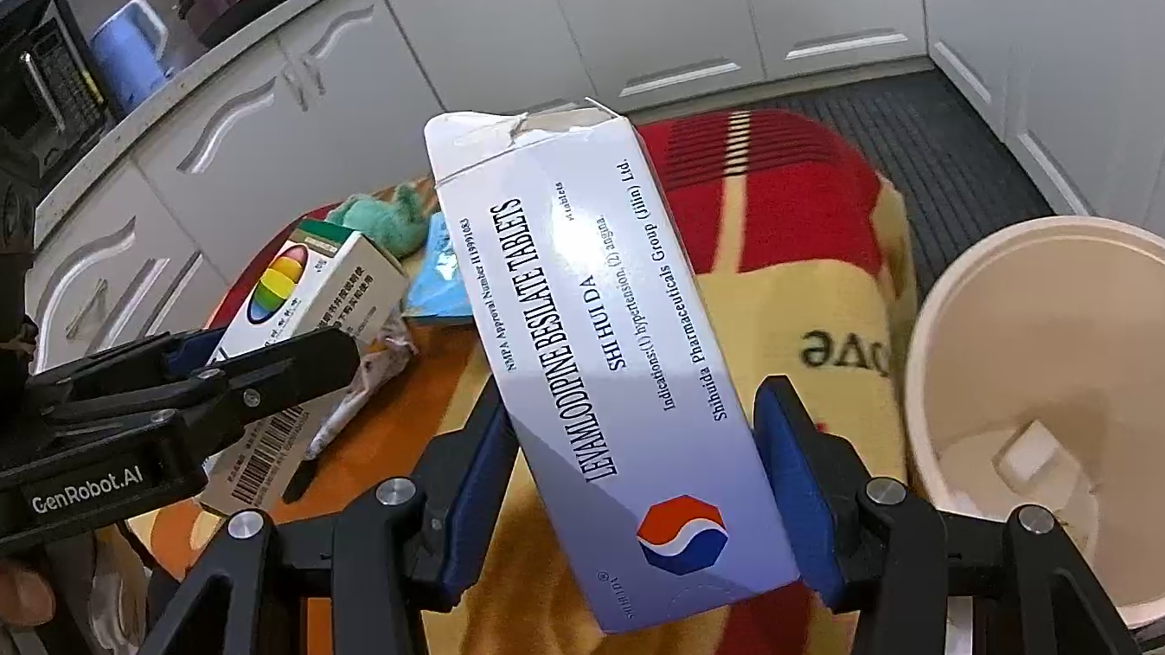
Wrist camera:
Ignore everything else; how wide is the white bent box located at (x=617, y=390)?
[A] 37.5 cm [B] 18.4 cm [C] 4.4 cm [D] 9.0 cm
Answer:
C
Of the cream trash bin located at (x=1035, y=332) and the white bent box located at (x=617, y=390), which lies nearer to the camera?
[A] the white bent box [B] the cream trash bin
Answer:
A
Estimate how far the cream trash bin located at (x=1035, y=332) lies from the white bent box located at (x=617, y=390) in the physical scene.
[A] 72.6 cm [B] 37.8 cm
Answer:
B
